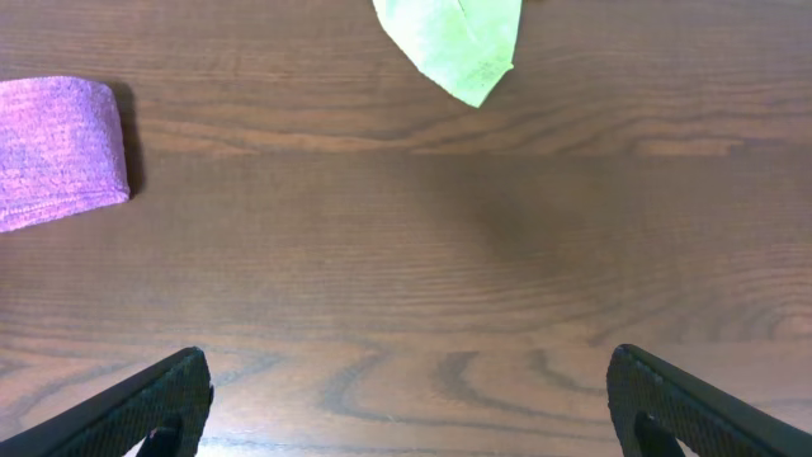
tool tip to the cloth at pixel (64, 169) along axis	23 centimetres.
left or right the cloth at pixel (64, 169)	Left.
